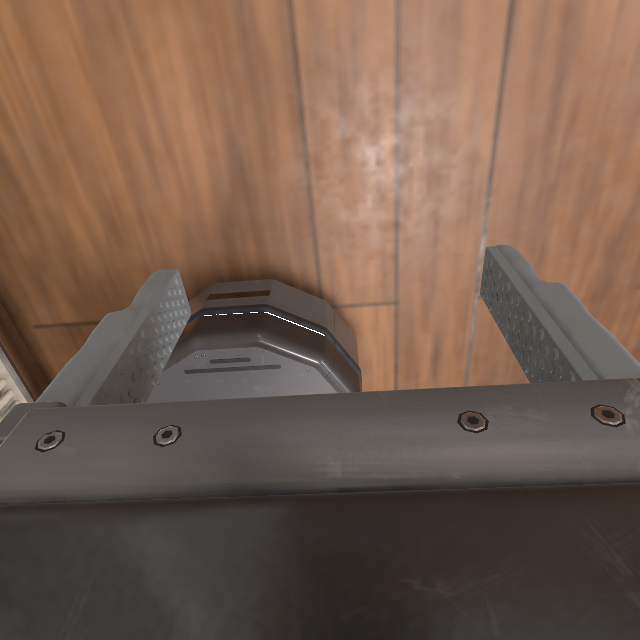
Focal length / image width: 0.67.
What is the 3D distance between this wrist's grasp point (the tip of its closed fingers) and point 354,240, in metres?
0.847

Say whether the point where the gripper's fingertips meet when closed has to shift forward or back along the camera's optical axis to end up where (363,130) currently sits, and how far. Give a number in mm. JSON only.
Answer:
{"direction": "forward", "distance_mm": 699}

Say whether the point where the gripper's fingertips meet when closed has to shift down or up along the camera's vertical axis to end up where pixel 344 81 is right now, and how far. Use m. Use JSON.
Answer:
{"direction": "up", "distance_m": 0.433}

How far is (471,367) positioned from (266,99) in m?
0.833

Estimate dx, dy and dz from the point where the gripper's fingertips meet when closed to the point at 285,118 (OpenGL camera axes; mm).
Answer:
(-72, 381, -691)

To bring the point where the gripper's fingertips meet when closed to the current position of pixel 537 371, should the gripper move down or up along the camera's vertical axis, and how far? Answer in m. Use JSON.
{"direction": "down", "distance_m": 0.028}

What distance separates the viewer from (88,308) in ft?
3.637

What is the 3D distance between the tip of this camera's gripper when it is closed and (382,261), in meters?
0.875

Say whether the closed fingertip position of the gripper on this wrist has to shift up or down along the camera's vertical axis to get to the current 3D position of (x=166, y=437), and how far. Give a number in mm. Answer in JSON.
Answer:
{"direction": "down", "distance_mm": 34}

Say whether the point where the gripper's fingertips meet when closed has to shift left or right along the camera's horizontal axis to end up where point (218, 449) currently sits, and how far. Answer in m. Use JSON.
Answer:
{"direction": "left", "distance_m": 0.020}

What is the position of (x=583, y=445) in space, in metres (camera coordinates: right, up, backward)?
(0.039, -0.018, -0.064)

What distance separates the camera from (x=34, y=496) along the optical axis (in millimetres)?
66

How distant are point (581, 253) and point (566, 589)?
44.16 inches

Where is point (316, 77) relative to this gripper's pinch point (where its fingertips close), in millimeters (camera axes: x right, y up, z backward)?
(-10, 439, -651)

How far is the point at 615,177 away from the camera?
2.957 ft

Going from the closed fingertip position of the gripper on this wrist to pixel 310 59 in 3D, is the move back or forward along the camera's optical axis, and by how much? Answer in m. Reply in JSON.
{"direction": "forward", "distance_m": 0.635}

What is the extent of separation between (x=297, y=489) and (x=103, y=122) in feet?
3.280

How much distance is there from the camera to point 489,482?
0.062 meters

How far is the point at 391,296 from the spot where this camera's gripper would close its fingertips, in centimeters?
92.3

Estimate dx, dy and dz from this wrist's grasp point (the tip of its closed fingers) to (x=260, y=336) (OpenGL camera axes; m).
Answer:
(-0.118, -0.046, -0.669)
